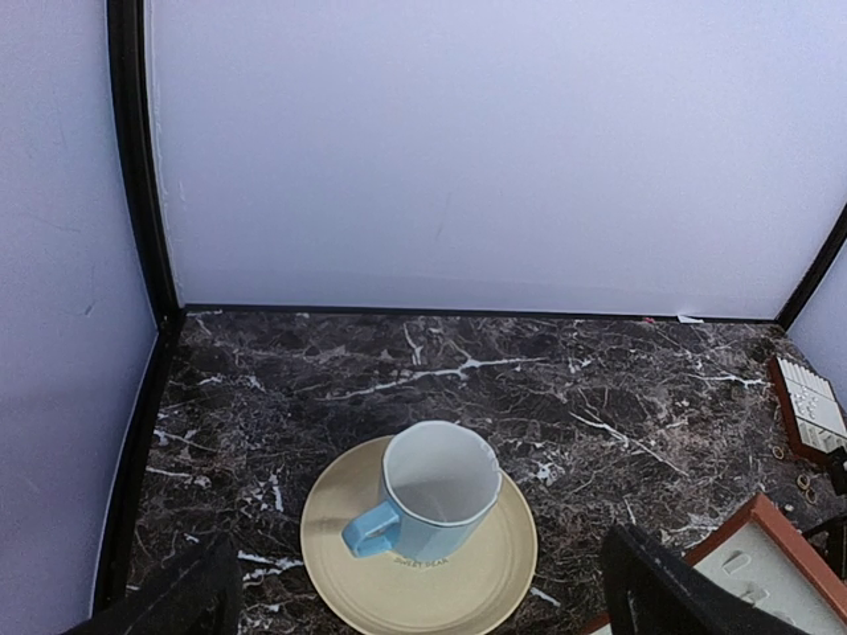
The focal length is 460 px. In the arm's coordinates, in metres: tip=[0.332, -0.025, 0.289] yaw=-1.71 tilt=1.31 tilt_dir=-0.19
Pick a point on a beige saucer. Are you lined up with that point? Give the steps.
Beige saucer: at (384, 594)
Where the gripper would land if lowered vertically: below the picture
Gap right in the picture: about 0.018 m
Gap up in the picture: about 0.069 m
Picture right, in the arm's axes = (cos(yaw), sin(yaw)) = (cos(-1.71), sin(-1.71)) = (-0.139, -0.990)
Picture up, in the arm's axes = (-sin(yaw), cos(yaw)) = (0.990, -0.139)
Move = gap right * picture right + gap up * picture up = 0.018 * (-0.139, -0.990) + 0.069 * (0.990, -0.139) = (0.066, -0.027) m
Target = tip + move = (0.332, -0.025) + (0.066, -0.027) = (0.398, -0.052) m
Length of the move = sqrt(0.066^2 + (-0.027)^2) = 0.071 m
Lined up (within 0.02 m)? 0.071 >= 0.02, so no
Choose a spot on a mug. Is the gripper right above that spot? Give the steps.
Mug: at (442, 479)
Where the gripper would land if lowered vertically: below the picture
Gap right in the picture: about 0.056 m
Gap up in the picture: about 0.149 m
Picture right, in the arm's axes = (cos(yaw), sin(yaw)) = (cos(-1.71), sin(-1.71)) = (-0.139, -0.990)
Picture up, in the arm's axes = (-sin(yaw), cos(yaw)) = (0.990, -0.139)
Move = gap right * picture right + gap up * picture up = 0.056 * (-0.139, -0.990) + 0.149 * (0.990, -0.139) = (0.140, -0.076) m
Target = tip + move = (0.332, -0.025) + (0.140, -0.076) = (0.472, -0.101) m
Length of the move = sqrt(0.140^2 + (-0.076)^2) = 0.159 m
Lined up (within 0.02 m)? 0.159 >= 0.02, so no
